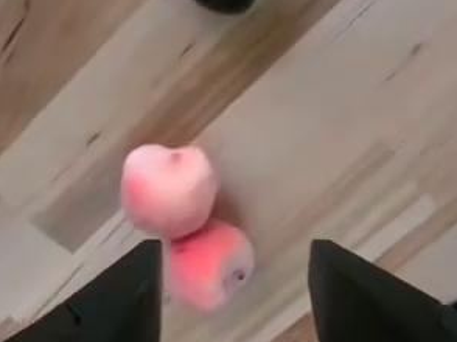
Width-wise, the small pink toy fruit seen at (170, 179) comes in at 3 centimeters.
